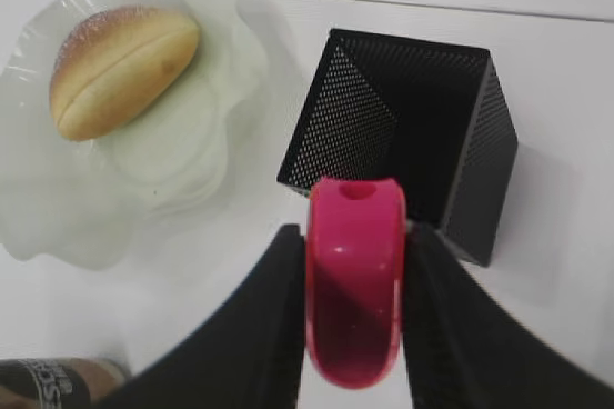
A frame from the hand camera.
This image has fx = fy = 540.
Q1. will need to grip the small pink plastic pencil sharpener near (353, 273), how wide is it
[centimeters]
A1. approximately 1.9 cm

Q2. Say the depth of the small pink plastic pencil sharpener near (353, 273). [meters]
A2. approximately 0.103 m

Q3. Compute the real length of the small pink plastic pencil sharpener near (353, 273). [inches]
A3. approximately 1.6 in

